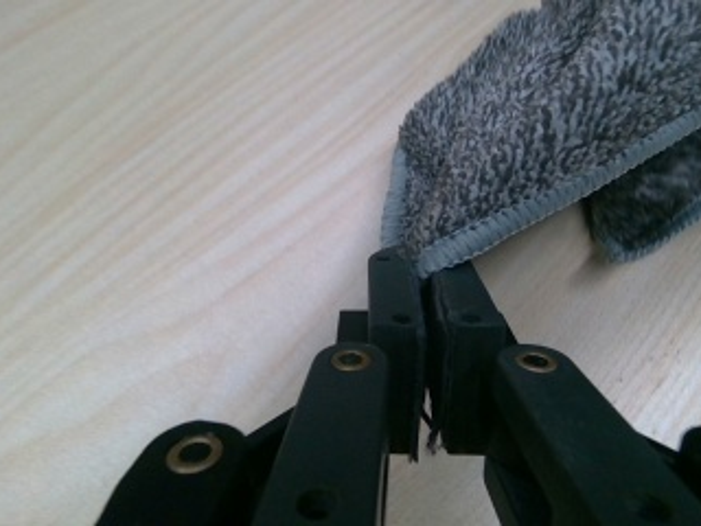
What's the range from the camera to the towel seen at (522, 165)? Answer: 10.6 cm
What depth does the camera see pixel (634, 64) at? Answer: 10.7 cm
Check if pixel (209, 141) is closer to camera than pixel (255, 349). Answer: no
